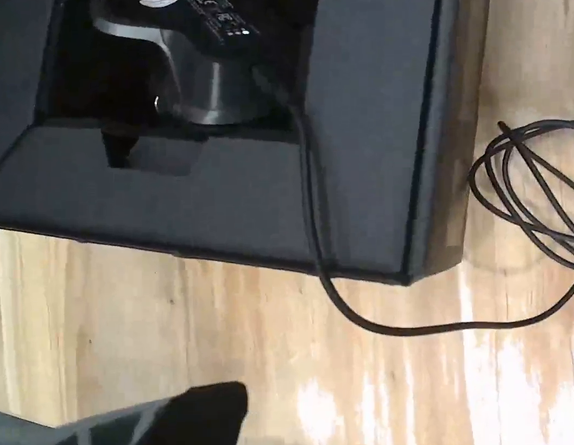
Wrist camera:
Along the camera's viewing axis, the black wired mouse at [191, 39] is 211 millimeters out.
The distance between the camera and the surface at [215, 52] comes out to 205 millimeters.
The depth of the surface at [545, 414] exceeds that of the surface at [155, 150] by 56 millimeters.
